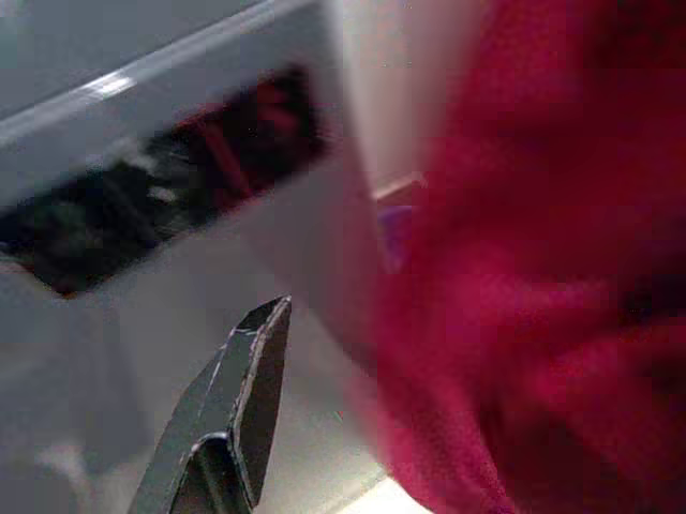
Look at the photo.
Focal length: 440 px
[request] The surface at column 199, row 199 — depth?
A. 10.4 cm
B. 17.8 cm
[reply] B
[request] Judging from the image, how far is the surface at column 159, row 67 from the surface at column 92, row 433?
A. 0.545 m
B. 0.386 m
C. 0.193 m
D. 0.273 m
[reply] C
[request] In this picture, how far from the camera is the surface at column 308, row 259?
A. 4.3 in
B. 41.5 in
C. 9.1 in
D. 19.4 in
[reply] C
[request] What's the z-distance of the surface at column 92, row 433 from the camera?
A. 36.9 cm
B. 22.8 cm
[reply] B
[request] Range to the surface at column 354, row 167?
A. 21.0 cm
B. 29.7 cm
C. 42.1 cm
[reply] A
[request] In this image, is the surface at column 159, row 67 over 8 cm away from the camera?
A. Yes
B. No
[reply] A
